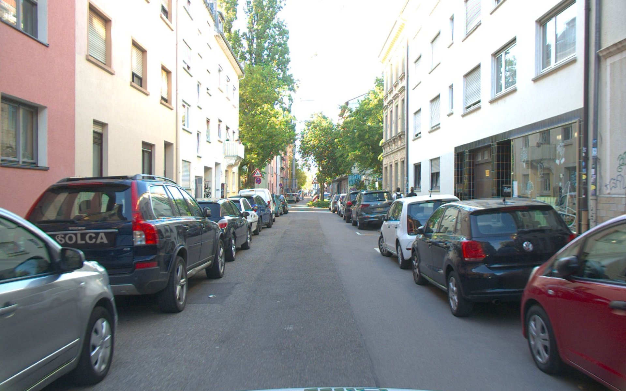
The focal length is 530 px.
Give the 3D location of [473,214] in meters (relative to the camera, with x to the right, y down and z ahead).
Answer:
(1.97, 0.27, 6.66)

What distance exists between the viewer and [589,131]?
35.8 feet

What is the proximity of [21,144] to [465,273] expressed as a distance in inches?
386

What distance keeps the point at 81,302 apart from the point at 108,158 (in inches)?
506

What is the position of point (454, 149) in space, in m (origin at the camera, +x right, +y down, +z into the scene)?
(5.53, -1.66, 21.41)

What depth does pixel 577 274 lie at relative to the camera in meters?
4.24

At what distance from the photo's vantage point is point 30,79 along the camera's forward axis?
37.2 feet

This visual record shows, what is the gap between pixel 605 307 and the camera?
3.83 meters

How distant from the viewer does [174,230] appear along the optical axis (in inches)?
263

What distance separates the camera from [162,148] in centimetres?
2151

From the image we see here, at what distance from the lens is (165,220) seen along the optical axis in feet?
22.0

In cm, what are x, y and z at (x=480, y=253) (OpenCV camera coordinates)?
(202, 73, 657)

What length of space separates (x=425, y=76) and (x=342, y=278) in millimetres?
19076

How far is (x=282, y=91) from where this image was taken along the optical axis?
5821 cm

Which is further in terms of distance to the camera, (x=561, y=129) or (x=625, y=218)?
(x=561, y=129)

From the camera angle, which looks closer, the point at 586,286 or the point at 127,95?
the point at 586,286

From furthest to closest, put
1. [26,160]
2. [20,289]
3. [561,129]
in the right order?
[561,129]
[26,160]
[20,289]

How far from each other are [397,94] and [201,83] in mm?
12754

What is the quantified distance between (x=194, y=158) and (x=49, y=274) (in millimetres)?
24208

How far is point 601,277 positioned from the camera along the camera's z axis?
12.9 feet

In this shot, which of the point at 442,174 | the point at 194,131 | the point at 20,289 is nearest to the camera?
the point at 20,289

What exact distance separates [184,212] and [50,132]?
651 centimetres

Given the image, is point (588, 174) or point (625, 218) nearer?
point (625, 218)
